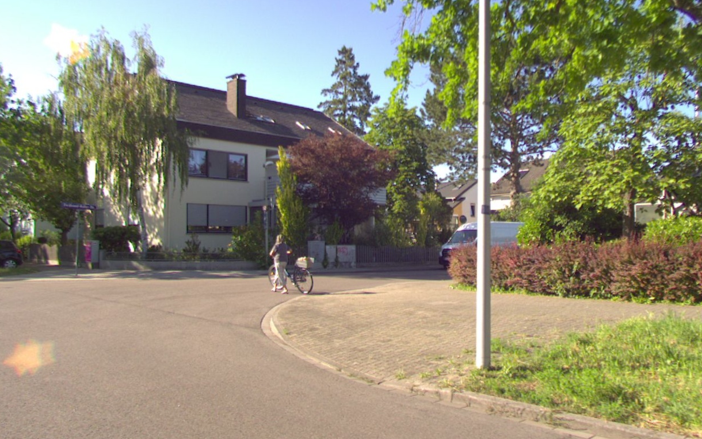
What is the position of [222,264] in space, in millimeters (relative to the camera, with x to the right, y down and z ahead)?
(-5397, 1876, 24770)

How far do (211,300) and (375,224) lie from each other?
17.3 meters

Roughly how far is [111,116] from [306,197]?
8.76 m

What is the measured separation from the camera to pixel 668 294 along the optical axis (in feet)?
36.1

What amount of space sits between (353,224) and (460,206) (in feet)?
151

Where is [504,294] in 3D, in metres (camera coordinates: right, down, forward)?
(3.81, 1.80, 14.01)

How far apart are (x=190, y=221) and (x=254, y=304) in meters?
16.4

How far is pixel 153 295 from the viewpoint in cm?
1583

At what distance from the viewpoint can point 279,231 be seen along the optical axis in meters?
27.6

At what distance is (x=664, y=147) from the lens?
49.8ft

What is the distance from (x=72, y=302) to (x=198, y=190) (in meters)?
15.9

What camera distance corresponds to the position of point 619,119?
53.3ft

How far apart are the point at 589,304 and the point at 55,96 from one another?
25667 millimetres

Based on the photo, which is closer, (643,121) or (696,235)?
(696,235)

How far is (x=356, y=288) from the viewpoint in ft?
63.1

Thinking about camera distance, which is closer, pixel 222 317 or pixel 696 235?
pixel 222 317

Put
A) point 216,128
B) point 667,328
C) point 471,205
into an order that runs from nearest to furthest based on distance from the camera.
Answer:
point 667,328 < point 216,128 < point 471,205

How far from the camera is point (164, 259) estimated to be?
24.9 metres

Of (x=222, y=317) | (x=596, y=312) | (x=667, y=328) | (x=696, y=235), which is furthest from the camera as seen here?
(x=696, y=235)

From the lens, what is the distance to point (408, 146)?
48375 millimetres

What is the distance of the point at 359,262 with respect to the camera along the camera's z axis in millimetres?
28772

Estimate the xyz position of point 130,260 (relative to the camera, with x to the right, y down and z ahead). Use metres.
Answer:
(-9.87, 1.81, 26.49)

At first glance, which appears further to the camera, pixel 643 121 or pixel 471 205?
pixel 471 205
